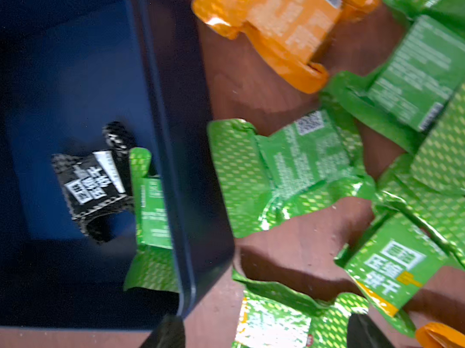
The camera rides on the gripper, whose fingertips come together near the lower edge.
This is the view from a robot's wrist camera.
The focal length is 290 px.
Question: How far forward along the approach axis does the green packet at (283, 336) sit relative to the gripper's fingertips?
Answer: 47 millimetres

Question: teleop check: sideways distance from claw to the green packet at (283, 336)?
Answer: 6 millimetres right

